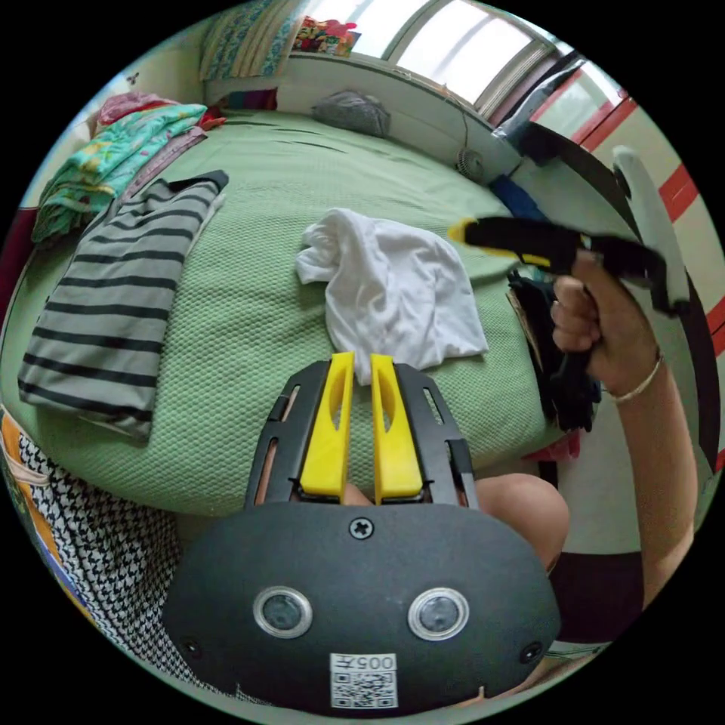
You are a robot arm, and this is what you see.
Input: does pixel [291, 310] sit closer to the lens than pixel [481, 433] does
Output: Yes.
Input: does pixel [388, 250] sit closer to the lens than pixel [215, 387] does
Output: No.
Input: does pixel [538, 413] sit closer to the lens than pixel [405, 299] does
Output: No.
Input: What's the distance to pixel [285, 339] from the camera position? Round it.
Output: The depth is 0.25 m.
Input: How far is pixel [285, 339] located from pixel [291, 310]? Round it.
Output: 0.04 m or so.
